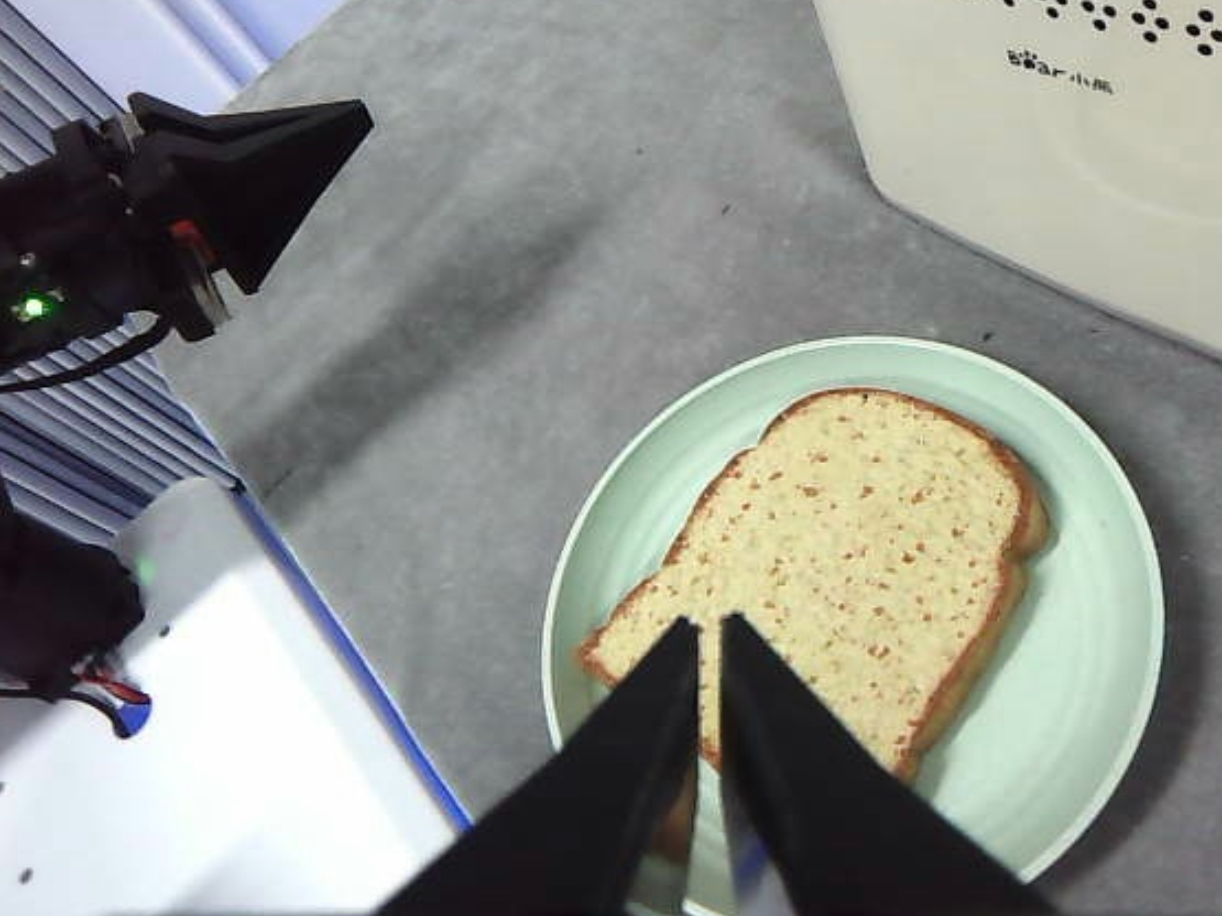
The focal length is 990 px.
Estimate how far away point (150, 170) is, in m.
0.341
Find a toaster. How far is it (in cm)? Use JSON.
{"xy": [1119, 84], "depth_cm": 25.6}
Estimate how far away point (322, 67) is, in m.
0.667
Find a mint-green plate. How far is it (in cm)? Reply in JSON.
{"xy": [1031, 760], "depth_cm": 29.1}
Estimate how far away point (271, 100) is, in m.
0.669
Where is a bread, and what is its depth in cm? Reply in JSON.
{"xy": [870, 531], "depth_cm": 32.4}
